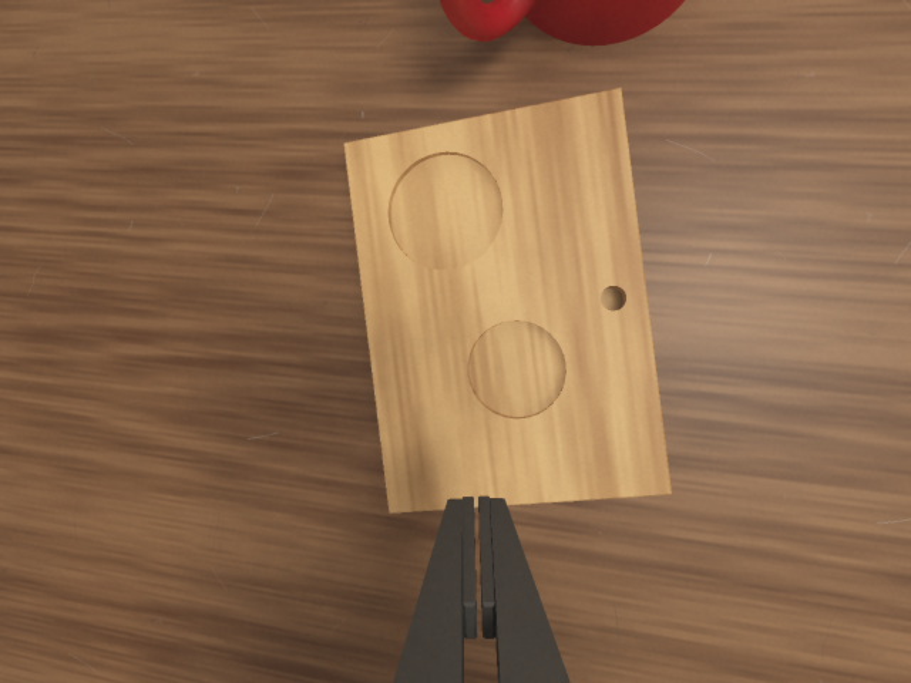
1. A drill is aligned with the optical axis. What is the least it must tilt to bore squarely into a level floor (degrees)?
11
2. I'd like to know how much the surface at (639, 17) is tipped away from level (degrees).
88
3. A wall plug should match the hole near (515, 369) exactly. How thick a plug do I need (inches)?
1.3
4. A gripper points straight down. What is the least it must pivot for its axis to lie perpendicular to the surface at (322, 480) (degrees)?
0
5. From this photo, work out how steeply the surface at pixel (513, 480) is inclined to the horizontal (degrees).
0
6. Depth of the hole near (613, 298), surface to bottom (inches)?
0.4
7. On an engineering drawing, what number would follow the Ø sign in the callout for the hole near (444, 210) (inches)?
1.6
